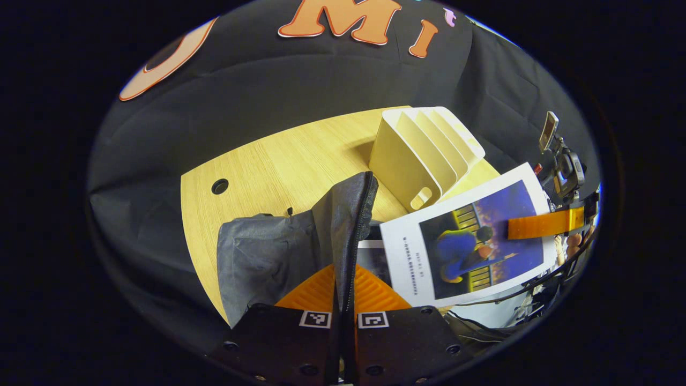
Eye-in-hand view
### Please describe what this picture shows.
A fisheye view shows a gripper holding dark fabric over a light wooden table, with a cream slotted organiser and an illustrated print nearby, and a second gripper at the right.

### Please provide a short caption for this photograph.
Gripper Holding Dark Fabric at a Wooden Table

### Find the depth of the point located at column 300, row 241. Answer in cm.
33.0 cm

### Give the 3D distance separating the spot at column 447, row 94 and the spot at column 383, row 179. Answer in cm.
70.6 cm

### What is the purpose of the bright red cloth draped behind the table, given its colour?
The cloth is black, not red.

